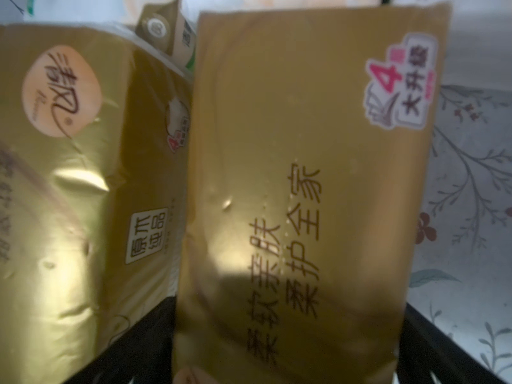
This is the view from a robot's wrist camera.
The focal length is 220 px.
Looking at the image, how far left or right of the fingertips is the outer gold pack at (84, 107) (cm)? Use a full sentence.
Taken left-right from the claw, the outer gold pack at (84, 107) is located 7.8cm left.

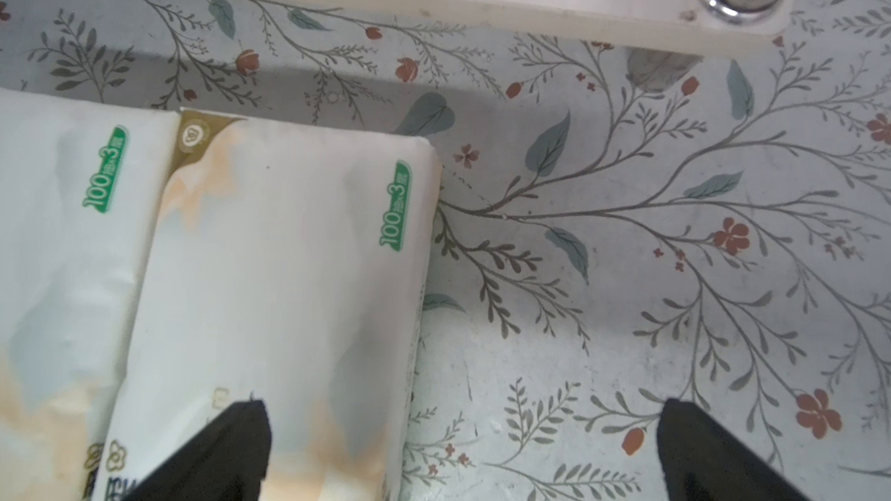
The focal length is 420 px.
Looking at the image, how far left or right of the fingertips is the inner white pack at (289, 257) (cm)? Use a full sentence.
Taken left-right from the claw, the inner white pack at (289, 257) is located 5.6cm left.

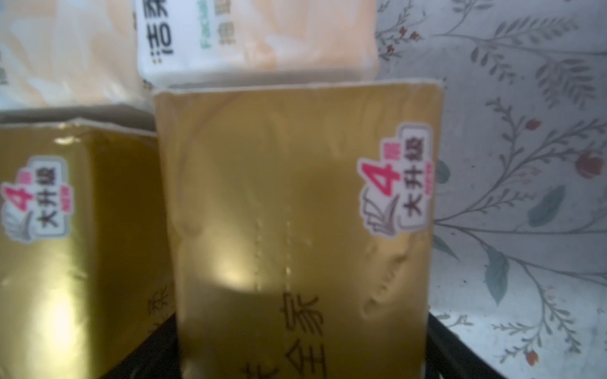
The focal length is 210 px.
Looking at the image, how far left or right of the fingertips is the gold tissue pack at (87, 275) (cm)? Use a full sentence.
Taken left-right from the claw, the gold tissue pack at (87, 275) is located 7.4cm left.

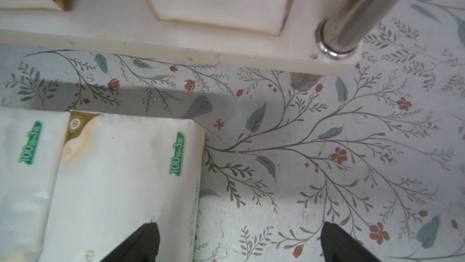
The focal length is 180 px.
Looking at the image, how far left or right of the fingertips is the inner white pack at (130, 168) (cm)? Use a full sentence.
Taken left-right from the claw, the inner white pack at (130, 168) is located 7.3cm left.

